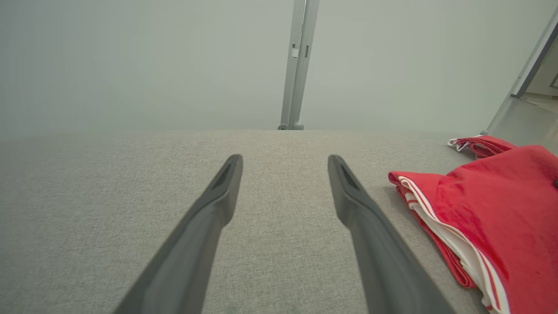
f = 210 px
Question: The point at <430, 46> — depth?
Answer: About 71.0cm

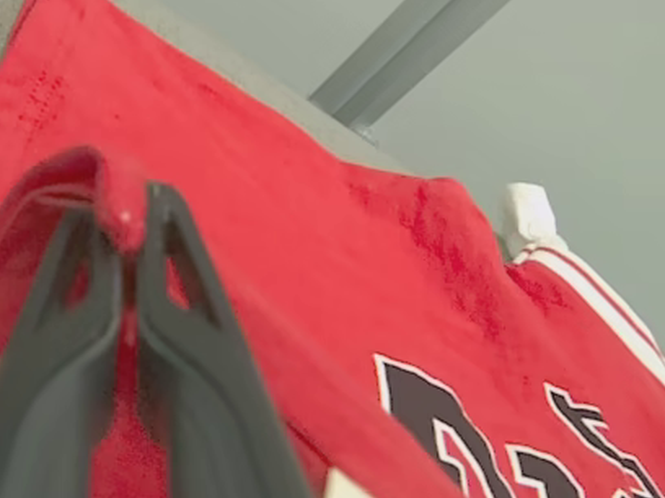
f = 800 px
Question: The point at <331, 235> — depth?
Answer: About 28.1cm

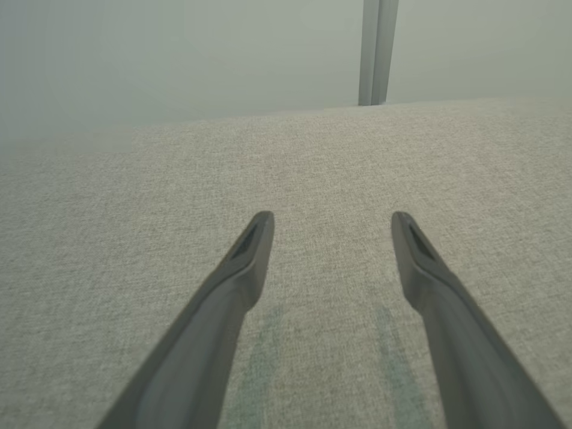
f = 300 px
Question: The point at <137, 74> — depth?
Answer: About 51.8cm

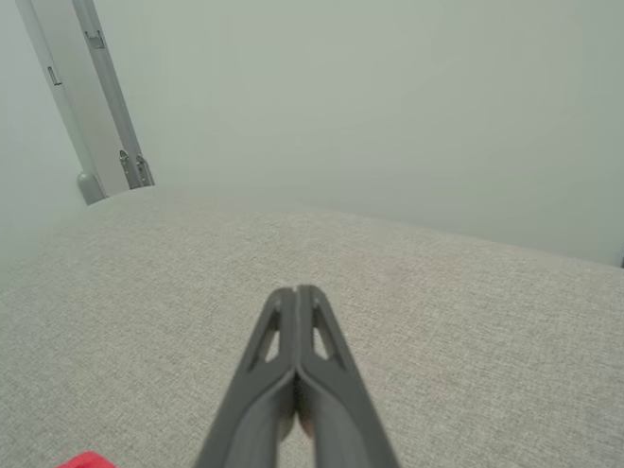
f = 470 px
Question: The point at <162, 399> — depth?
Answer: About 25.1cm

